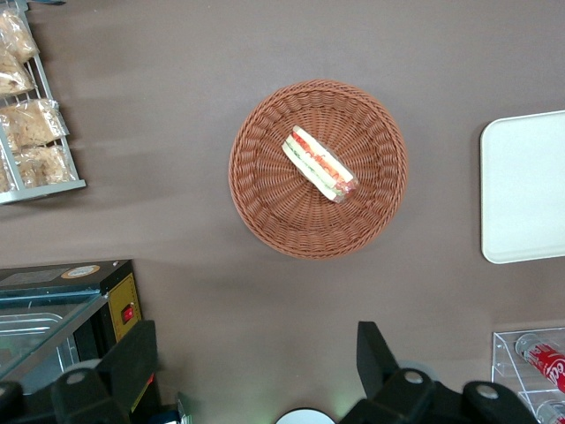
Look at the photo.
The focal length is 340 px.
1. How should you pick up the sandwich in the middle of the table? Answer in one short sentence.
Grip it gently across its narrow sides so the soft bread isn't squashed.
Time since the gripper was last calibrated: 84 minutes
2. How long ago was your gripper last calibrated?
84 minutes ago
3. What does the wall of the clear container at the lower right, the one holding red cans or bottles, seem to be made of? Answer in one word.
Plastic
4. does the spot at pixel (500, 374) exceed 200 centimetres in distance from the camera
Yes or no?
no
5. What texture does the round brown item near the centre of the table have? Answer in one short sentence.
It has a woven texture with rings of interlaced strands.
